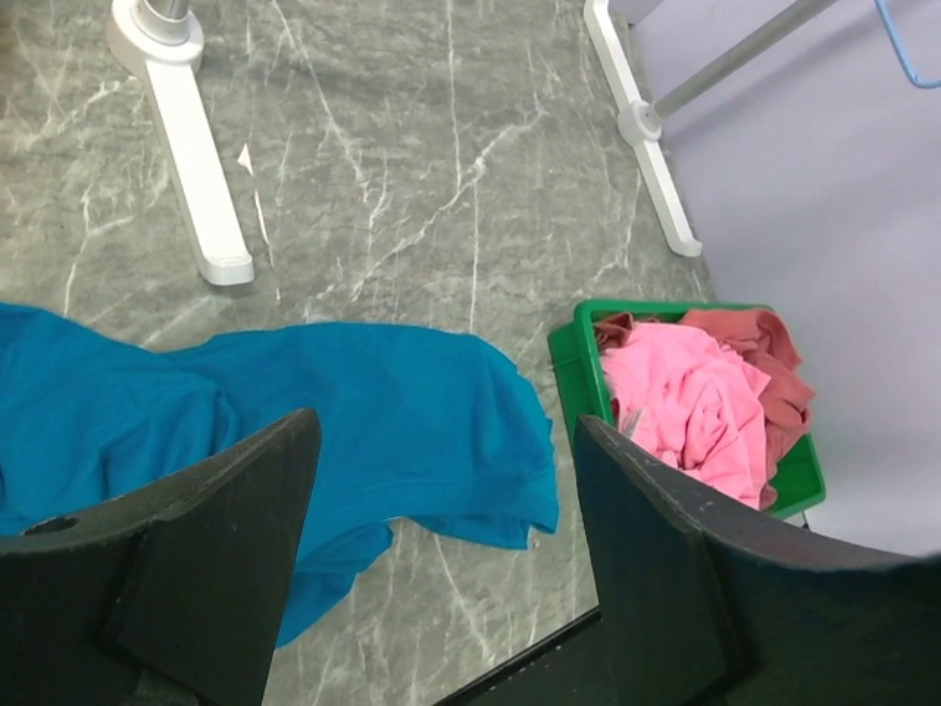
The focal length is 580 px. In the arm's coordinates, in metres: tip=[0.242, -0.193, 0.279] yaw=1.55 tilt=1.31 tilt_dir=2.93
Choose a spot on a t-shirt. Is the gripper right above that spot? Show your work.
T-shirt: at (383, 419)
Going straight down, the gripper lands at: (202, 507)
Gap right in the image ≈ 0.079 m
Gap up in the image ≈ 0.054 m
Image right, in the arm's axes = (cos(yaw), sin(yaw)) = (cos(1.55), sin(1.55)) = (0.021, 1.000)
Image up, in the arm's axes = (-sin(yaw), cos(yaw)) = (-1.000, 0.021)
Move = gap right · image right + gap up · image up = 0.079 · (0.021, 1.000) + 0.054 · (-1.000, 0.021) = (-0.052, 0.080) m
Goal = tip + move = (0.242, -0.193) + (-0.052, 0.080) = (0.190, -0.113) m
Length of the move = √((-0.052)² + 0.080²) = 0.095 m
Lined up (within 0.02 m)? 0.095 ≥ 0.02, so no
